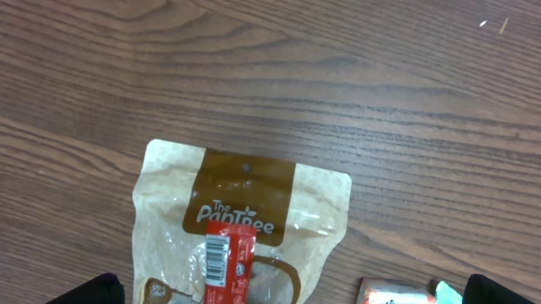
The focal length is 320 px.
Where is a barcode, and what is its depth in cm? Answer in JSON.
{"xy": [216, 241], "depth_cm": 21.2}
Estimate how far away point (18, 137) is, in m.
0.24
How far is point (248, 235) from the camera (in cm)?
21.4
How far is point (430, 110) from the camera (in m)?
0.25
